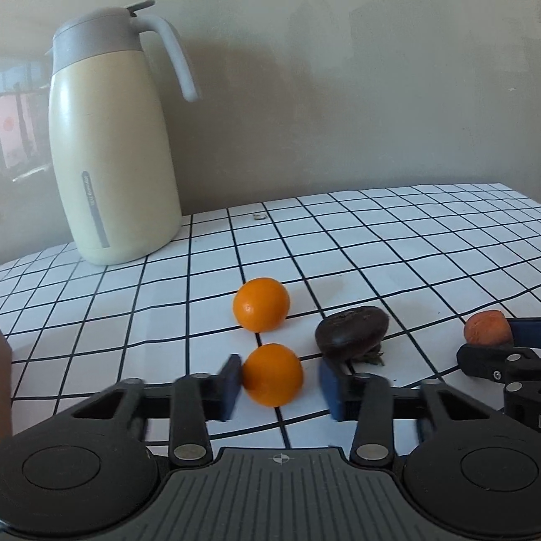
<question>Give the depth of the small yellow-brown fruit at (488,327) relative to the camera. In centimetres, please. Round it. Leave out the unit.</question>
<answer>15</answer>
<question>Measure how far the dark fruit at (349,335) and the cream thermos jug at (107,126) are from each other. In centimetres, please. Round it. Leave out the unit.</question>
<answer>27</answer>
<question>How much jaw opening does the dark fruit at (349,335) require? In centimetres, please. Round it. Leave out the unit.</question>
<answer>4</answer>
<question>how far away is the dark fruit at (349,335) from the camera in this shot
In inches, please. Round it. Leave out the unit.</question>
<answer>6</answer>
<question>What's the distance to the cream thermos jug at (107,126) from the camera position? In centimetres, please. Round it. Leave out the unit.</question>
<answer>23</answer>
